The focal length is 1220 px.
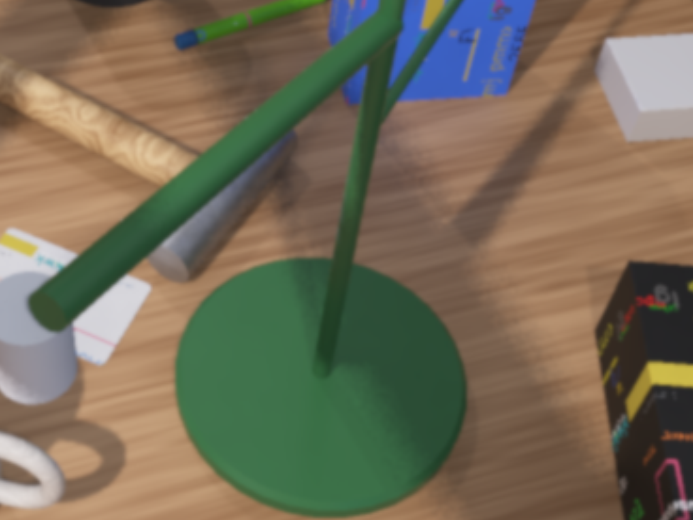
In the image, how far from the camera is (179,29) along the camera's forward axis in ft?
2.435

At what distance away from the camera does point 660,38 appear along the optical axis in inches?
29.25

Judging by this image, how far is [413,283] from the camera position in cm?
64.6

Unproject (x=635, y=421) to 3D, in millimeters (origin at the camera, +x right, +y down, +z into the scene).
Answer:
(128, 72, 572)

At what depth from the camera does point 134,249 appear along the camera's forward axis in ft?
0.989

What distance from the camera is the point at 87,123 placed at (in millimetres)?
656

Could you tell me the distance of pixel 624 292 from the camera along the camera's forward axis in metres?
0.598

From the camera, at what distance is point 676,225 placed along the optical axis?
692mm

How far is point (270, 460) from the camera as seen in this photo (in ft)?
1.833

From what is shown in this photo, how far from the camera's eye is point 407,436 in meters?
0.576
